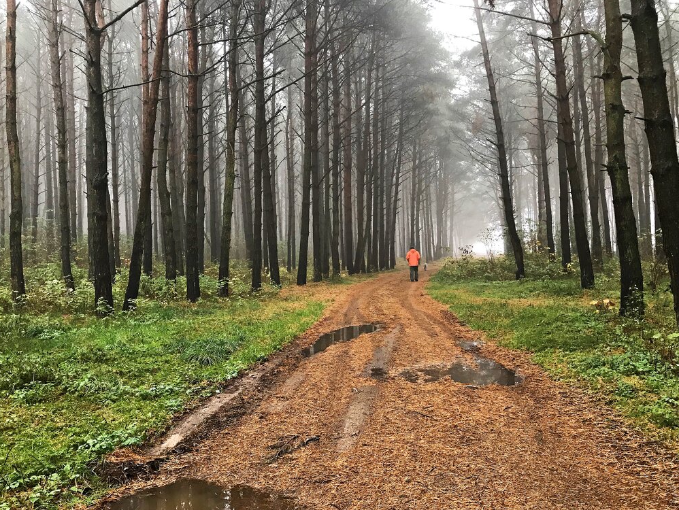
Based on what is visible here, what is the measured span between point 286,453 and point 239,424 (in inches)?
38.8

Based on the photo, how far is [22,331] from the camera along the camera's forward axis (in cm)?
873

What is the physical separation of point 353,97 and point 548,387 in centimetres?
2997

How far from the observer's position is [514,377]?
6578 millimetres

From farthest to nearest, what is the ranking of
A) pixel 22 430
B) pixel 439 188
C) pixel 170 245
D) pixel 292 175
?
pixel 439 188, pixel 292 175, pixel 170 245, pixel 22 430

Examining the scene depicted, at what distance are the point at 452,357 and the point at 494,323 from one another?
2.76 metres

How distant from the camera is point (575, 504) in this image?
3.37 metres

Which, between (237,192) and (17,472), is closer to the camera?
(17,472)

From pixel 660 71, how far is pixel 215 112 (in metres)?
29.6

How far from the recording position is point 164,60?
765 inches

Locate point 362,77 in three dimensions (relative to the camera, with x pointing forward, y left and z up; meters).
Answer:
(30.26, -1.52, 11.84)

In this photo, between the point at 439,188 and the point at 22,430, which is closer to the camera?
the point at 22,430

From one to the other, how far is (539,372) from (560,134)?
73.4 feet

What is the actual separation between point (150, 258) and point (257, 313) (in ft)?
29.2

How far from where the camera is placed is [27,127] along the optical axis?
39.6 metres

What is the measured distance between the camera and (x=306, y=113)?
19.7 metres

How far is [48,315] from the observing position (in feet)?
35.8

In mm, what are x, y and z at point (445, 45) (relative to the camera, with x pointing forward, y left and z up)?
(33164, -7767, 15268)

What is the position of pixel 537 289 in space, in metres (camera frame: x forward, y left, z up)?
(15.11, -6.60, -1.15)

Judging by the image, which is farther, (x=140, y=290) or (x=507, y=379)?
(x=140, y=290)

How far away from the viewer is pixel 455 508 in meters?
3.34

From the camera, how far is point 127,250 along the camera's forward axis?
2953 cm

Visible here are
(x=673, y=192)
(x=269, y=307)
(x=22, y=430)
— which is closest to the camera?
(x=22, y=430)
